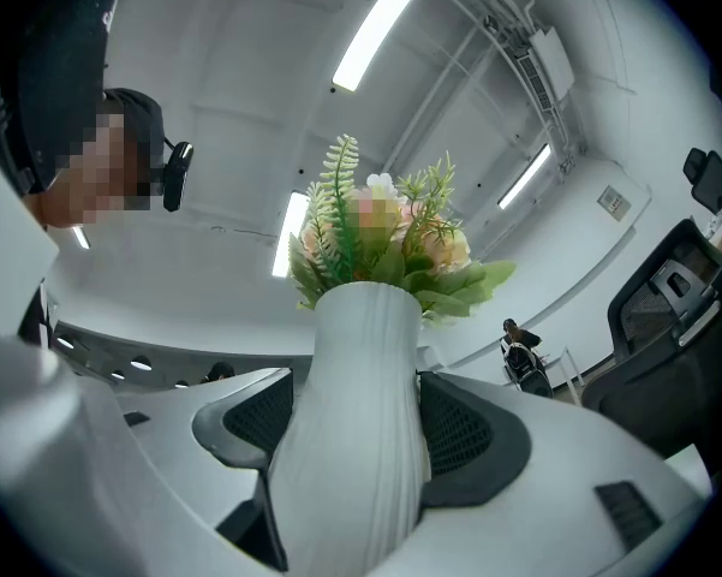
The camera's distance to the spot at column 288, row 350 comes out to 3.16 m.
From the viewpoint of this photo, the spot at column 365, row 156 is 2.09 m away.
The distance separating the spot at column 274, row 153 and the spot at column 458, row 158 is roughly 2.62 m.
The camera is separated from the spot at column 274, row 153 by 1.84 m.
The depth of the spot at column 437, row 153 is 2.13 m.
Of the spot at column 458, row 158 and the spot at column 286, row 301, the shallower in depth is the spot at column 458, row 158.
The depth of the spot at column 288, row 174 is 2.12 m.
